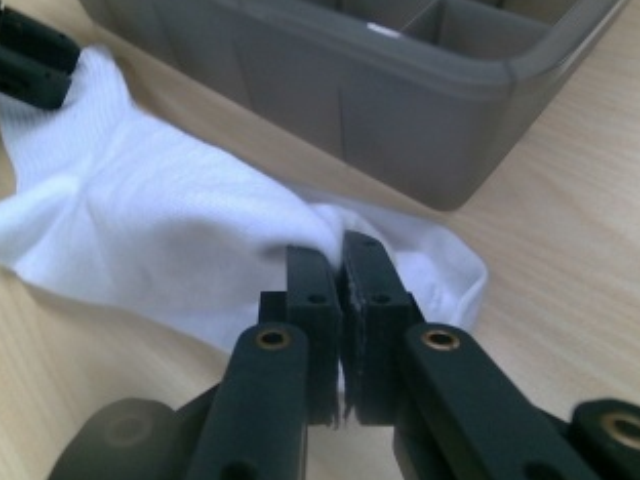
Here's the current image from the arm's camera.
Tell me: the spot at pixel (392,292) or the spot at pixel (142,384), which is nearer the camera?
the spot at pixel (392,292)
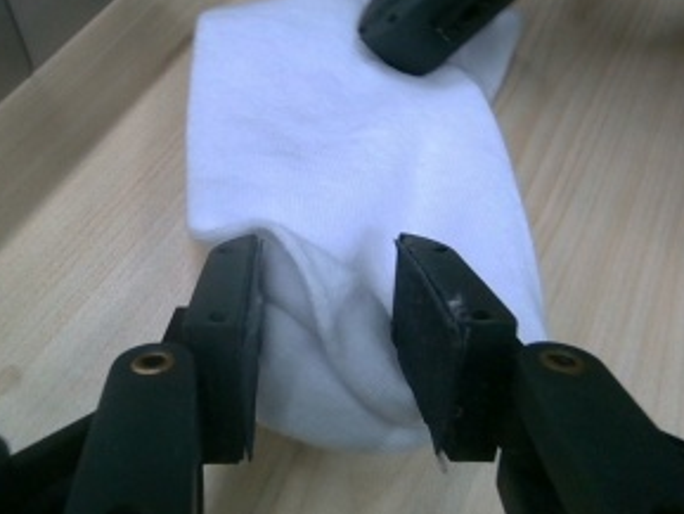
Tell me: the spot at pixel (583,17) or the spot at pixel (498,339), which is nearer the camera?
the spot at pixel (498,339)
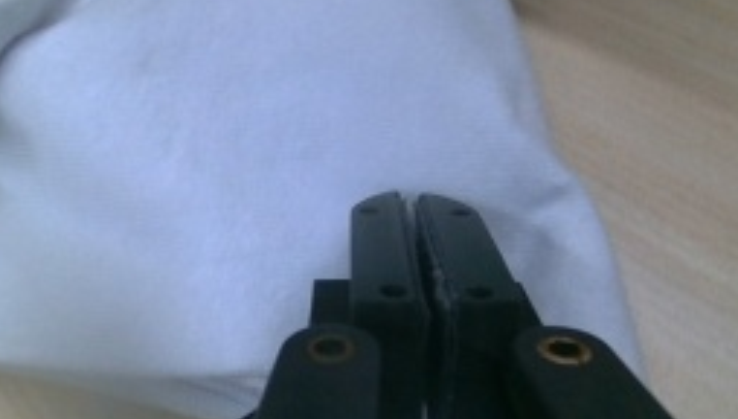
Tell me: the spot at pixel (692,16) or the spot at pixel (196,45), which is nearer the camera?
the spot at pixel (196,45)
